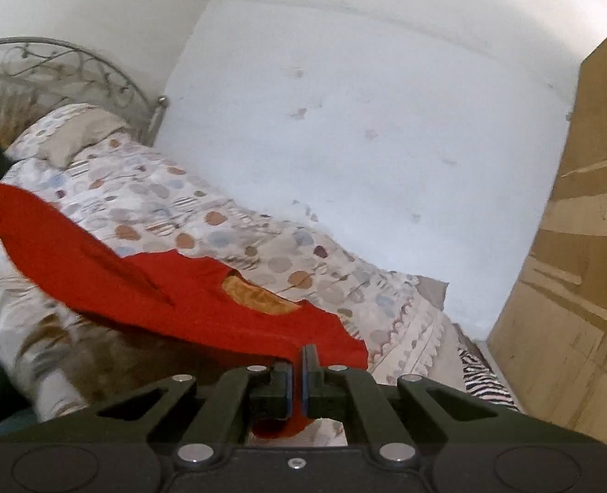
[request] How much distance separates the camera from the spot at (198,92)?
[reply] 1.97 metres
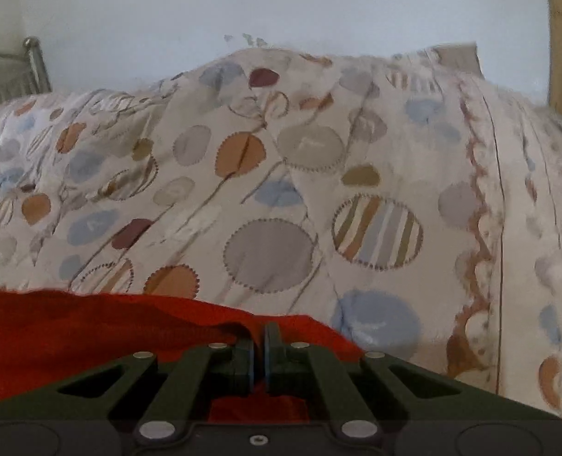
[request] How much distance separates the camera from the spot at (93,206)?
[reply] 0.38 metres
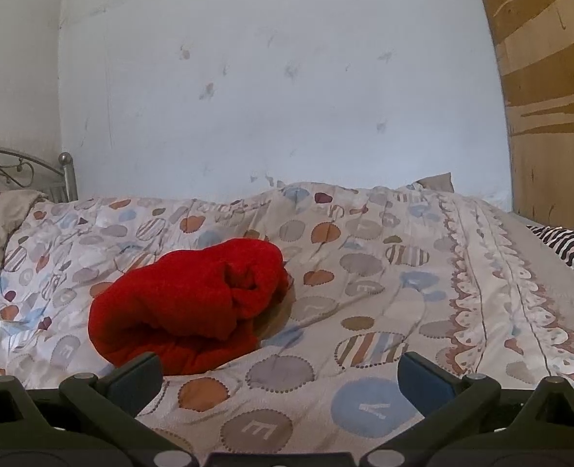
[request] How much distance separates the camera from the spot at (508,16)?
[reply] 1.11 metres
